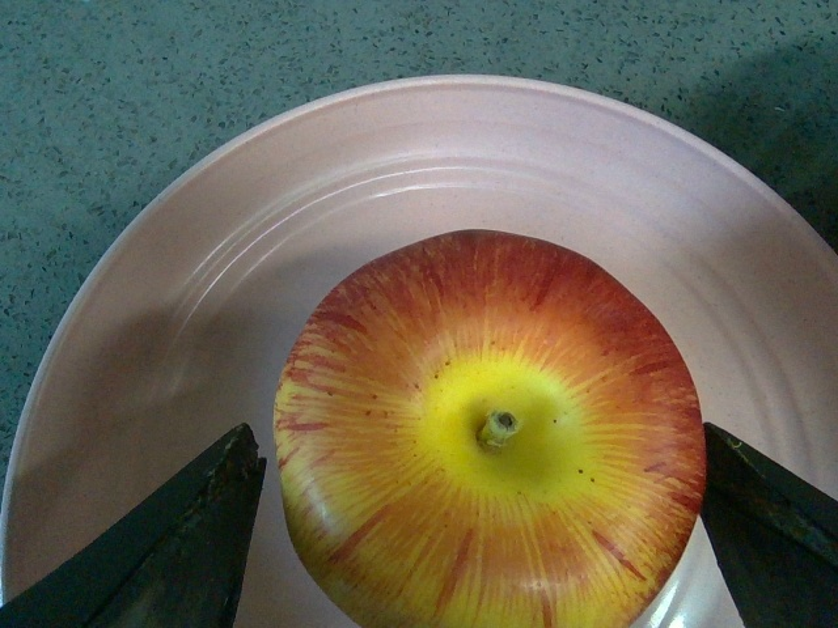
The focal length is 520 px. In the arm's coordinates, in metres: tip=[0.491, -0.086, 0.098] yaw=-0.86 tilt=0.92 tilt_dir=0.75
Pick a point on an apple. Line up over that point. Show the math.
Apple: pixel (491, 433)
Spot straight below the gripper: (464, 431)
Offset right in the picture ≈ 0.003 m
Offset up in the picture ≈ -0.006 m
Picture right, in the arm's axes = (cos(yaw), sin(yaw)) = (cos(-0.86), sin(-0.86)) = (0.652, -0.758)
Picture up, in the arm's axes = (-sin(yaw), cos(yaw)) = (0.758, 0.652)
Move = offset right × picture right + offset up × picture up = 0.003 × (0.652, -0.758) + (-0.006) × (0.758, 0.652) = (-0.003, -0.006) m
Goal = tip + move = (0.491, -0.086) + (-0.003, -0.006) = (0.488, -0.092) m
Length of the move = √((-0.003)² + (-0.006)²) = 0.007 m
Lined up to begin with (within 0.02 m)? 0.007 < 0.02, so yes
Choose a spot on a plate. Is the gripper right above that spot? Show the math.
Plate: pixel (197, 300)
Spot straight below the gripper: (464, 431)
Offset right in the picture ≈ -0.069 m
Offset up in the picture ≈ 0.038 m
Picture right, in the arm's axes = (cos(yaw), sin(yaw)) = (cos(-0.86), sin(-0.86)) = (0.652, -0.758)
Picture up, in the arm's axes = (-sin(yaw), cos(yaw)) = (0.758, 0.652)
Move = offset right × picture right + offset up × picture up = -0.069 × (0.652, -0.758) + 0.038 × (0.758, 0.652) = (-0.016, 0.077) m
Goal = tip + move = (0.491, -0.086) + (-0.016, 0.077) = (0.475, -0.009) m
Length of the move = √((-0.016)² + 0.077²) = 0.079 m
Lined up (within 0.02 m)? 0.079 ≥ 0.02, so no
